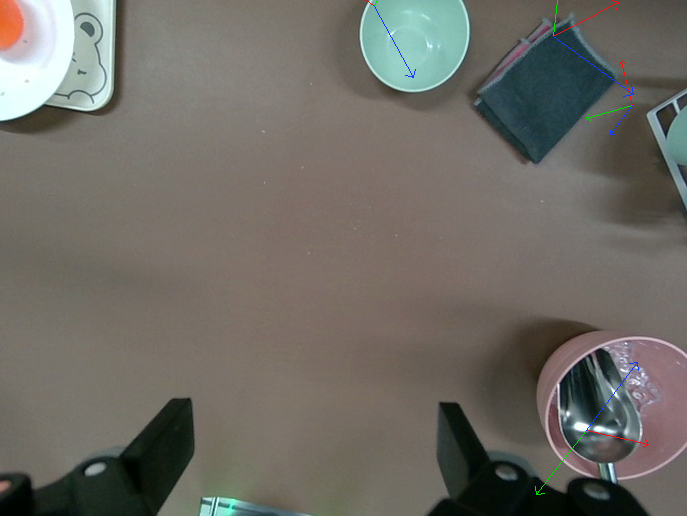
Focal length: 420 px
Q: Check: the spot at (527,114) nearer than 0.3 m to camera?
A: no
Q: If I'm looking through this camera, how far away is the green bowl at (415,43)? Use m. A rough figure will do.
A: Close to 0.50 m.
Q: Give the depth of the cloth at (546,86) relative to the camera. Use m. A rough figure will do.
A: 0.51 m or so.
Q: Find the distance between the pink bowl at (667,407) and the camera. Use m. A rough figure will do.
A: Roughly 0.57 m.
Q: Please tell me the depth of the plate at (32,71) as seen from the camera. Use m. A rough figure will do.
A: That's 0.50 m.
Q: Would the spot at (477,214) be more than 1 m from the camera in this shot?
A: no
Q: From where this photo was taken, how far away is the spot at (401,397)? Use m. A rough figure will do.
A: 0.61 m or so.
